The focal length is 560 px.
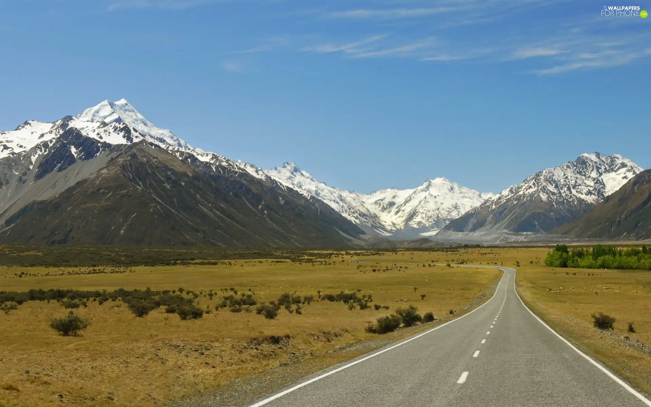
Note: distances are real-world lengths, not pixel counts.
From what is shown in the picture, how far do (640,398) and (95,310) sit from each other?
40.3 meters

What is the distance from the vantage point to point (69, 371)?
1850 centimetres

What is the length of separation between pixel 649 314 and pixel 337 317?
1110 inches

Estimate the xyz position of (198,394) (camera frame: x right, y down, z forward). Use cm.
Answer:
(-378, 570, 1680)

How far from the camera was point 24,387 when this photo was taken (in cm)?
1579

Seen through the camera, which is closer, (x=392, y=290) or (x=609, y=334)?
(x=609, y=334)

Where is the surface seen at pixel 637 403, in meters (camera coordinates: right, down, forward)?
(7.30, 4.66, 13.16)

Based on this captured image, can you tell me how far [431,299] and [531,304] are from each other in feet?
36.7

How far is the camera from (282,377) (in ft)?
59.3

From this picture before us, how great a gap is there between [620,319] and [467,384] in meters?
36.3

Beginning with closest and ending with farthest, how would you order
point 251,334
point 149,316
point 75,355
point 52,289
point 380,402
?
point 380,402, point 75,355, point 251,334, point 149,316, point 52,289

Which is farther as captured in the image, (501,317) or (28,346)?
(501,317)

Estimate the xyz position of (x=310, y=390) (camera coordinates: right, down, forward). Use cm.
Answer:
(-39, 490, 1472)

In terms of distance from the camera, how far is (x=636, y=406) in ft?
41.8

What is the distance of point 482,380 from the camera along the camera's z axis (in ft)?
52.3

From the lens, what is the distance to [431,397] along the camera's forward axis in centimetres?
1363

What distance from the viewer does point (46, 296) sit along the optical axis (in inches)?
2205

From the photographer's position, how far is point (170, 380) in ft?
60.1

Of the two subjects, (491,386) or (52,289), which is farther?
(52,289)

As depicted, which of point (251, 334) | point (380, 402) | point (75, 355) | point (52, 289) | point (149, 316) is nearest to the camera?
point (380, 402)

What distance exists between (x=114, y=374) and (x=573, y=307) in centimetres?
4843

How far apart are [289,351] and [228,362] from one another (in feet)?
15.0

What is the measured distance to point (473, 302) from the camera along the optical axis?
6131cm
